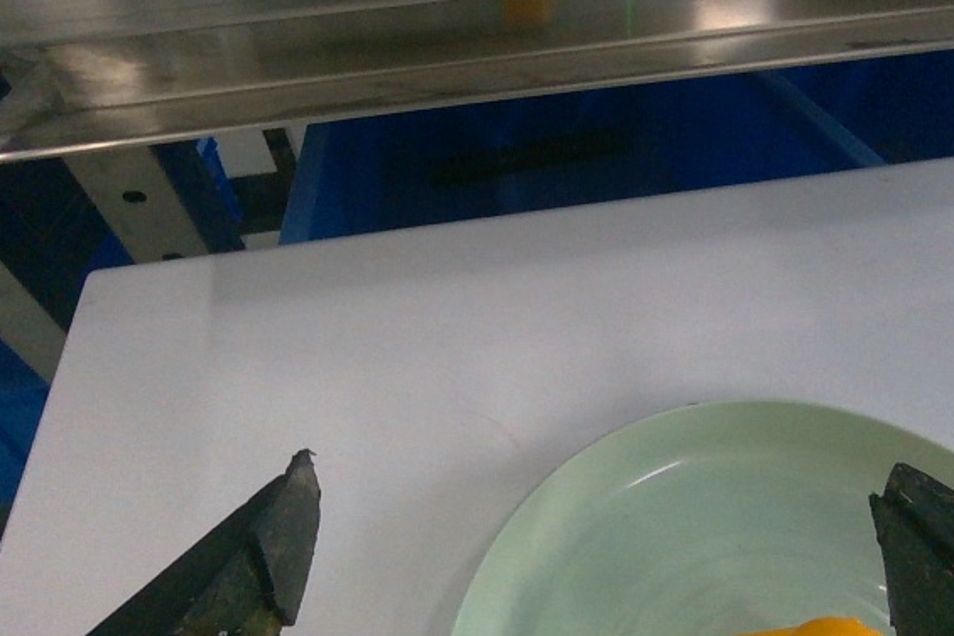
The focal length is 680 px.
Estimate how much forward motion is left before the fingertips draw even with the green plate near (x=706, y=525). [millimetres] 71
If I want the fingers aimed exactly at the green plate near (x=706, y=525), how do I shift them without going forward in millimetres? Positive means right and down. +44, +77
